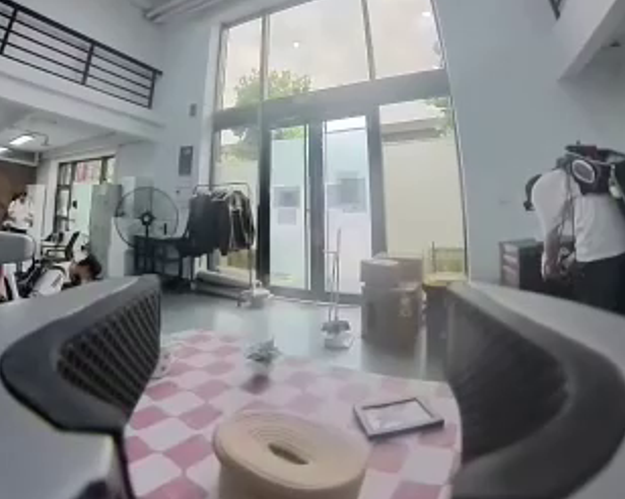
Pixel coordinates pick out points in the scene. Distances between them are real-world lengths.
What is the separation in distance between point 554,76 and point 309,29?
334.3cm

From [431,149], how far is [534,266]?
1765 mm

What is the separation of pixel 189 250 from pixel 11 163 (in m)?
7.244

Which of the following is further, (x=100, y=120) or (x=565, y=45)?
(x=100, y=120)

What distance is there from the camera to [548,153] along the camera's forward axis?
256.5 centimetres

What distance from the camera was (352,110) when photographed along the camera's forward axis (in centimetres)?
355.5

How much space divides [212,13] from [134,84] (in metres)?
1.889

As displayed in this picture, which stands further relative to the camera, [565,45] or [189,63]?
[189,63]

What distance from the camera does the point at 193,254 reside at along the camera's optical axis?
421.0cm

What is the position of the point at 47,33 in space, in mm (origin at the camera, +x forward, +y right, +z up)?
(2623, -3802, 2672)

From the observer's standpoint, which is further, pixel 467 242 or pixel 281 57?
pixel 281 57

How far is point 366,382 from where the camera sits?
2.644 ft

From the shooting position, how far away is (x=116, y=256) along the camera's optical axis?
4.545 m

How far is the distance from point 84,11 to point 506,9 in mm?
6106

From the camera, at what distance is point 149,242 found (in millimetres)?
4397

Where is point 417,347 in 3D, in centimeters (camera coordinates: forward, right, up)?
(269.3, 87.8, -86.9)

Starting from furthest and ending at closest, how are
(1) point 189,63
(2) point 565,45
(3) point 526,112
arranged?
(1) point 189,63
(3) point 526,112
(2) point 565,45

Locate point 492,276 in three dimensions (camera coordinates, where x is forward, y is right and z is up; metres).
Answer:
(3.009, 1.797, -0.367)

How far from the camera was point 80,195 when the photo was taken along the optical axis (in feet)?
20.698

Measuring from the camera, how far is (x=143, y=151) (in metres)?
4.900

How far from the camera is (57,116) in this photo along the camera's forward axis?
3405 millimetres

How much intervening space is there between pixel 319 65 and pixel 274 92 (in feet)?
2.607

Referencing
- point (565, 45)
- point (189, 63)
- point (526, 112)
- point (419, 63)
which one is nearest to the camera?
point (565, 45)
